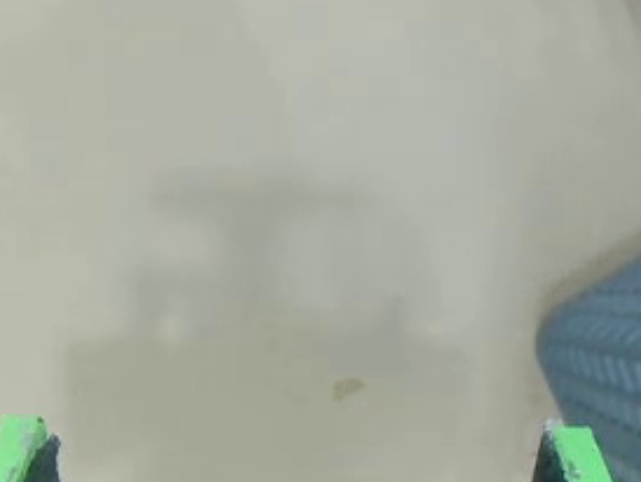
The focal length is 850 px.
* **camera range to the spot at (300, 66) (centimetres):** 34.8
* **distance from camera to the spot at (506, 459) (centimetres):** 35.7
* **camera range to the spot at (515, 312) (centimetres):** 35.8
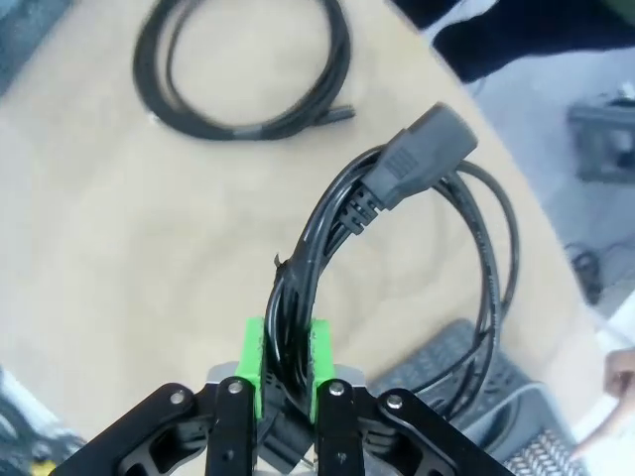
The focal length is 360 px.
* **camera range to the spot at (236, 351) (centimetres):** 32.8
* **distance from camera to the spot at (71, 414) (centimetres):** 34.7
* **camera range to the spot at (65, 344) (centimetres):** 31.7
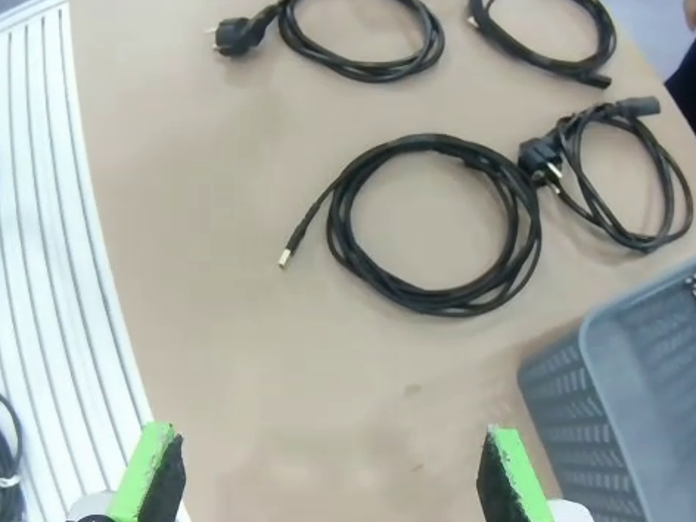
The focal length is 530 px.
* **camera range to the spot at (103, 174) (centimetres):** 43.3
* **distance from camera to the spot at (540, 466) (centimetres):** 37.4
* **camera range to the spot at (221, 65) (centimetres):** 47.6
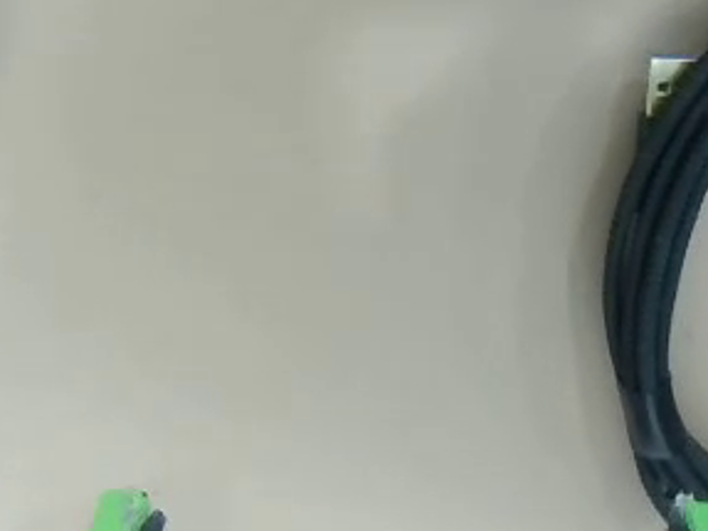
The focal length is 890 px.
* **camera range to the spot at (487, 198) (centimetres):** 19.1
* **distance from camera to the spot at (53, 361) (centimetres):** 20.7
* **camera range to the spot at (173, 154) (centimetres):** 18.8
